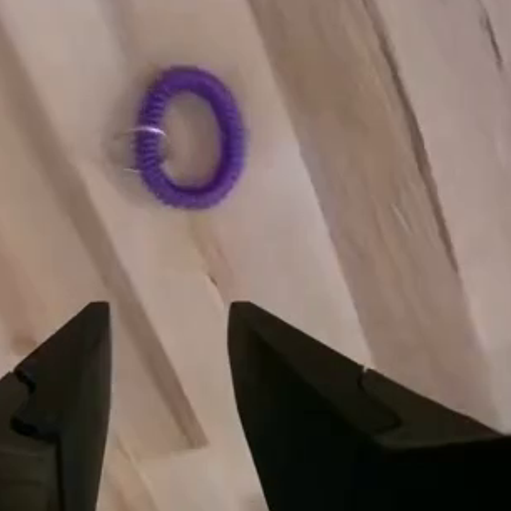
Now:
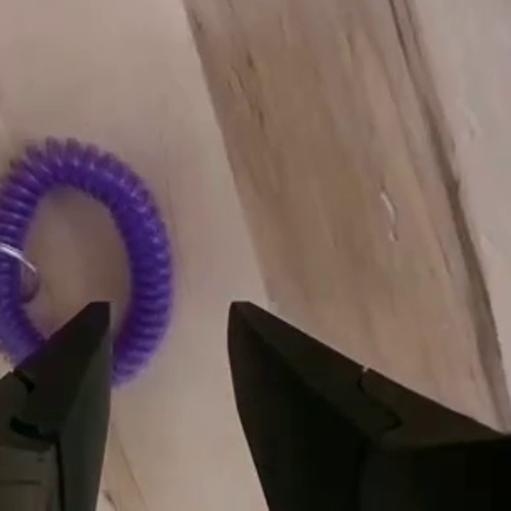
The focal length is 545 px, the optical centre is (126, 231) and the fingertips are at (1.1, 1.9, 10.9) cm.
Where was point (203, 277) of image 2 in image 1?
[261, 142]
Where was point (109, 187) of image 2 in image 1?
[208, 91]
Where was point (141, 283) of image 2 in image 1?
[227, 147]
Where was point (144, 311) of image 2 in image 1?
[230, 163]
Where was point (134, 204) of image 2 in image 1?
[223, 100]
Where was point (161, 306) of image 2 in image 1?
[240, 159]
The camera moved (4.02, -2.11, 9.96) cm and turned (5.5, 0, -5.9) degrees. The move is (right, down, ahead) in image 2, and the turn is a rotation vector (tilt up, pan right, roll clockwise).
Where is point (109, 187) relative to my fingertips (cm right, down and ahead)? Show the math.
Same point in image 1: (208, 91)
Lens distortion: small
Corrected for the turn = (208, 91) rotated by (-5.5, 0, 5.9) degrees = (217, 154)
Parallax in x = 217 − 109 = 108 px
Pixels from centre = 217 − 126 = 91 px
Depth = (focal length × move right − pixels from centre × move ahead) / parallax = (545 × 4.02 − 91 × 9.96) / 108 = (2190.9 − 906.36) / 108 = 1284.54 / 108 = 11.9 cm
Right of the camera = (x − centre x) × depth / focal length = (109 − 126) × 11.9 / 545 = -0.4 cm
Down from the camera = (y − centre y) × depth / focal length = (187 − 231) × 11.9 / 545 = -1.0 cm
From the fingertips = (right, down, depth) − fingertips = (-0.4, -1.0, 11.9) − (1.1, 1.9, 10.9) = (-1.5, -2.9, 1.0) cm
Would the fingertips close on that exact spot? no
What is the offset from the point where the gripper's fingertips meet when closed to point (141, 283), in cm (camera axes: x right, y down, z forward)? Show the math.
Same point in image 1: (227, 147)
Lens distortion: small
Corrected for the turn = (227, 147) rotated by (-5.5, 0, 5.9) degrees = (231, 211)
Parallax in x = 231 − 141 = 90 px
Pixels from centre = 231 − 126 = 105 px
Depth = (focal length × move right − pixels from centre × move ahead) / parallax = (545 × 4.02 − 105 × 9.96) / 90 = (2190.9 − 1045.8) / 90 = 1145.1 / 90 = 12.7 cm
Right of the camera = (x − centre x) × depth / focal length = (141 − 126) × 12.7 / 545 = 0.3 cm
Down from the camera = (y − centre y) × depth / focal length = (283 − 231) × 12.7 / 545 = 1.2 cm
From the fingertips = (right, down, depth) − fingertips = (0.3, 1.2, 12.7) − (1.1, 1.9, 10.9) = (-0.8, -0.7, 1.8) cm
Would the fingertips close on that exact spot? no
